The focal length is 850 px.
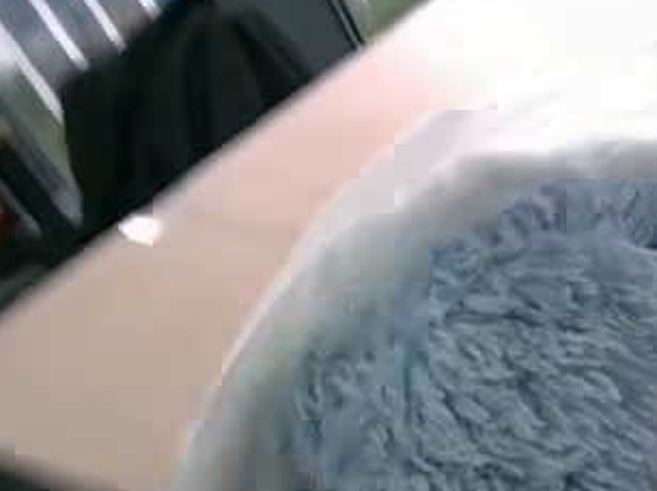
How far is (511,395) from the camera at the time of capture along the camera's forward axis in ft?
0.216

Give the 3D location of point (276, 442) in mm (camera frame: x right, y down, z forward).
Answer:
(-5, 19, 79)

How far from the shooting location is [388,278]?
7.6 cm

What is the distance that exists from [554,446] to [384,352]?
1.7cm

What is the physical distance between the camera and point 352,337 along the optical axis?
0.248ft

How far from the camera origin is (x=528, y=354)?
0.068 meters

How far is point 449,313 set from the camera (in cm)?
7.2

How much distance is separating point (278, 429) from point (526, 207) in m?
0.030

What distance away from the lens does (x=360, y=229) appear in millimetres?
80

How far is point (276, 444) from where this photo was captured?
0.080 metres

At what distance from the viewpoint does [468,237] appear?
75mm

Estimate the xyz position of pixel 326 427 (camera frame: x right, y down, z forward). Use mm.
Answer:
(0, 16, 75)

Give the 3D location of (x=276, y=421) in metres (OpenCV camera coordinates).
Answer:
(-0.005, 0.016, 0.079)

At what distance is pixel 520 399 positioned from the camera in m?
0.066
